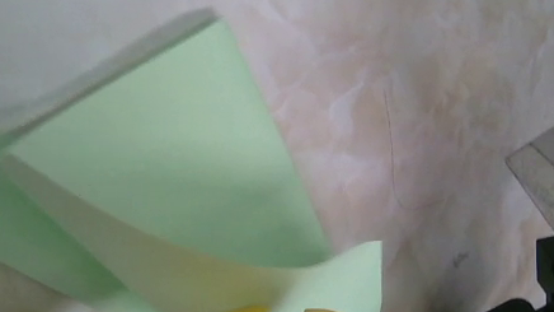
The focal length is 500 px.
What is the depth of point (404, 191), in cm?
19.0
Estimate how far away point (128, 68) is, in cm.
10.9
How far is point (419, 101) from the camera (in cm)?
19.8
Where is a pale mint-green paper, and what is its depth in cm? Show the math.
Position in the image: (135, 170)
Edge pixels: (105, 311), (236, 45)
Apparent size = √((236 - 105)² + (311 - 45)²) = 297 px
Physical size ≈ 7.0 cm
Distance from the camera = focal length × physical size / apparent size = 500 × 7.0 / 297 = 11.8 cm
